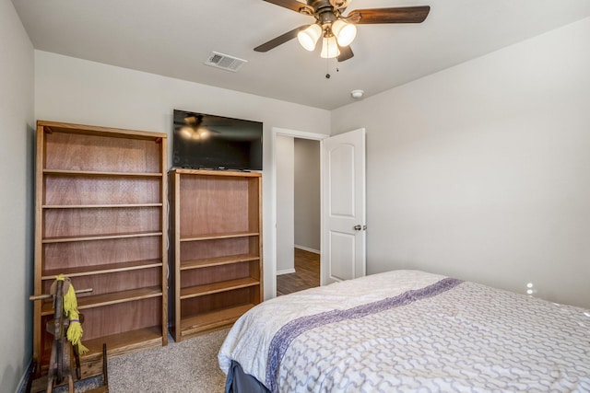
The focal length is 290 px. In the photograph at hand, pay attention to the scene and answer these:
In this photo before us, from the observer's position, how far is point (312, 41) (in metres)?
1.58

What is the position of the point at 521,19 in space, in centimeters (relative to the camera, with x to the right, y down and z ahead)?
(149, -117, 191)

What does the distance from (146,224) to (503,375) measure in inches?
108

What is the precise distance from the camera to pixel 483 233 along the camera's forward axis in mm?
2383

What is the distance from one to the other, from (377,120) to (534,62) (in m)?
1.45

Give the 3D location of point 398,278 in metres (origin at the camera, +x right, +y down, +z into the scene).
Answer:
(0.77, 0.61, 2.14)

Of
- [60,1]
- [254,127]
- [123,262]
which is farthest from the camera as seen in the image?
[254,127]

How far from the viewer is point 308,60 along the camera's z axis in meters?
2.50

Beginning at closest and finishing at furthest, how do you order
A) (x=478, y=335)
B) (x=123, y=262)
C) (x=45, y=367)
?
1. (x=478, y=335)
2. (x=45, y=367)
3. (x=123, y=262)

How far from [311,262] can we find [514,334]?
4.50 meters

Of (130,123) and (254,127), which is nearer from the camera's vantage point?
(130,123)

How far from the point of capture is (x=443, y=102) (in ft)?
8.75

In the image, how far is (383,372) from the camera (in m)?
1.00

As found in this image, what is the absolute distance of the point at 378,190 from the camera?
3.31 metres

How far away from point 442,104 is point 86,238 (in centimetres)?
324

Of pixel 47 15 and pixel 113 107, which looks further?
pixel 113 107

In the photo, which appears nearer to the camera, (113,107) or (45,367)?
(45,367)

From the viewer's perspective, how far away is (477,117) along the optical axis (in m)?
2.42

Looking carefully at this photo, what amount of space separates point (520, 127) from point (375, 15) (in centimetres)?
153

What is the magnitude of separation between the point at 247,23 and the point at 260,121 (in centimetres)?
153

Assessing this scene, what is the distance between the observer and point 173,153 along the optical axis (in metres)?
2.72

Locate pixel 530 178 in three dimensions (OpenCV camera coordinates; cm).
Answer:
(173, -14, 213)

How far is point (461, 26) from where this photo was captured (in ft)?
6.50
